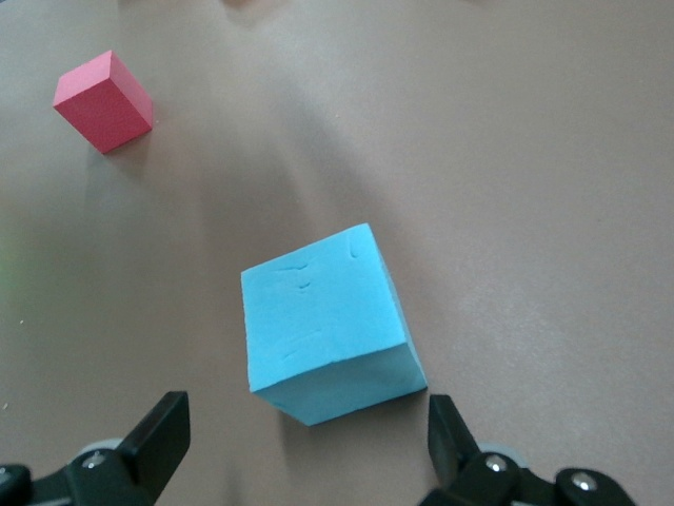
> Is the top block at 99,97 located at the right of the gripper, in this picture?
no
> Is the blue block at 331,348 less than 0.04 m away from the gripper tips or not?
yes
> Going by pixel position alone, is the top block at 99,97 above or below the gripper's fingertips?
above
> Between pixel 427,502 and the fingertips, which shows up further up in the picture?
the fingertips
